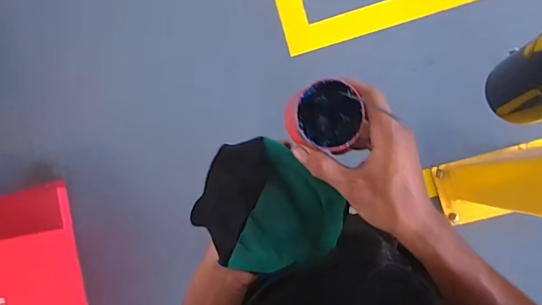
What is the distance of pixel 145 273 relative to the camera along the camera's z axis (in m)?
1.741

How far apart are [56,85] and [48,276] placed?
88.6 centimetres

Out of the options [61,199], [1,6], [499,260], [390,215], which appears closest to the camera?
[390,215]

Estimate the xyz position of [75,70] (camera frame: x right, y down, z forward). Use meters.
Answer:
(-0.918, -0.385, 1.884)

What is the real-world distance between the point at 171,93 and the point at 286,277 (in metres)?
1.620

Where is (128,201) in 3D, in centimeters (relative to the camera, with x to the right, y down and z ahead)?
(-64.1, 22.0, 180.4)

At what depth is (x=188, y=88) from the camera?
207.6 centimetres

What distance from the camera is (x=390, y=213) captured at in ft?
1.214

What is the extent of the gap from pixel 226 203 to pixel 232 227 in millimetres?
26

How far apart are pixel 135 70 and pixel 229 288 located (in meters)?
1.787

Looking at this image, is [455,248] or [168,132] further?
[168,132]

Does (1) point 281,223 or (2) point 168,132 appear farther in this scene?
(2) point 168,132

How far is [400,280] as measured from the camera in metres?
0.578

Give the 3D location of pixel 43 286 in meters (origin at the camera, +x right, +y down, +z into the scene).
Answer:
(-0.840, 0.497, 1.481)

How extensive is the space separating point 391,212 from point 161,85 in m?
1.859

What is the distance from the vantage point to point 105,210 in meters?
1.785

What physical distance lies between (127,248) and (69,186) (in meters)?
0.373

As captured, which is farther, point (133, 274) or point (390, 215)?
point (133, 274)

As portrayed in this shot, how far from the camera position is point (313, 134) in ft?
1.283

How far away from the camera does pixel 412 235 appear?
375 mm

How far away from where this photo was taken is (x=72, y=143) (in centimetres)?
181.6

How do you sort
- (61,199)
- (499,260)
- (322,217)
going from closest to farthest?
1. (322,217)
2. (499,260)
3. (61,199)

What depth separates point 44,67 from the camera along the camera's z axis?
188.7 cm
